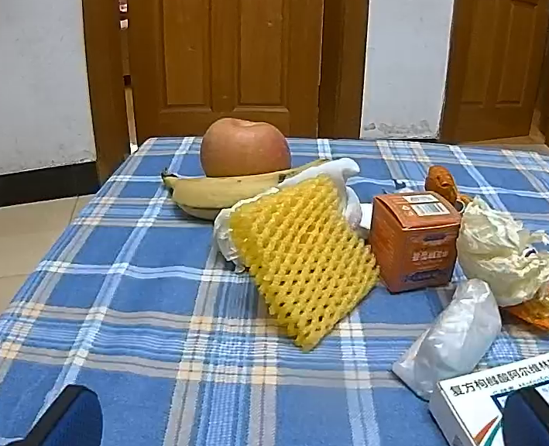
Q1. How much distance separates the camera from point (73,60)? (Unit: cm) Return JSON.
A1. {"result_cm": 145.0}

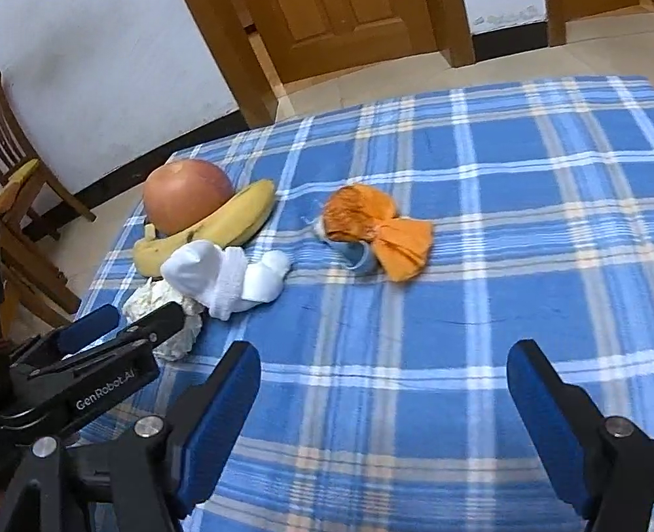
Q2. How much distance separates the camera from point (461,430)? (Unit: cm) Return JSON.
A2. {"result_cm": 17.1}

